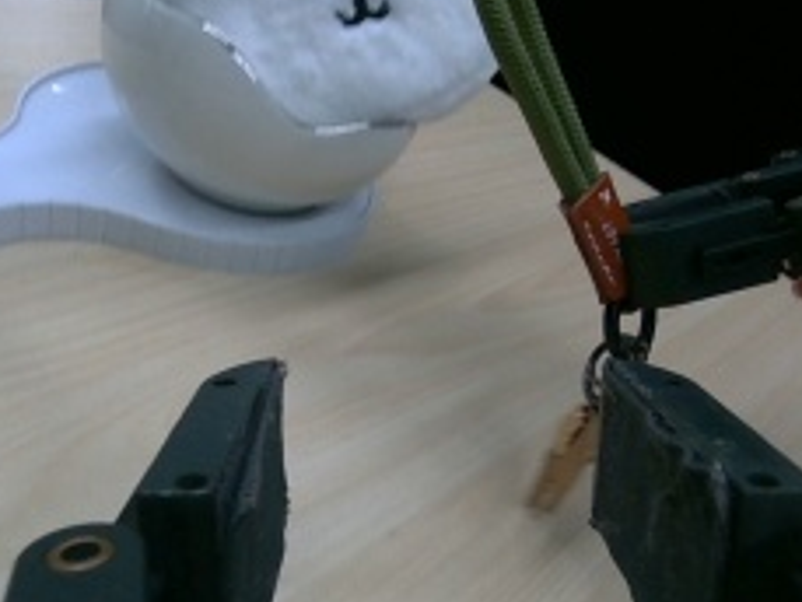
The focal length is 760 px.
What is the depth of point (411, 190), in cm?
42.8
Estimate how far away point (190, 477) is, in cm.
7.5
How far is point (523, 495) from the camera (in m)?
0.273
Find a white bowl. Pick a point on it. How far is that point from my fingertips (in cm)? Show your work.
Where the fingertips would meet: pixel (446, 414), depth ≈ 11.4 cm
White bowl: pixel (271, 162), depth ≈ 28.5 cm
Ahead = object depth - fingertip depth = 28.5 - 11.4 = 17.1 cm
Right of the fingertips ≈ -5.1 cm
Down from the fingertips ≈ -8.3 cm
Total distance = √(ahead² + right² + down²) = √(17.1² + (-5.1)² + (-8.3)²) = 19.7 cm
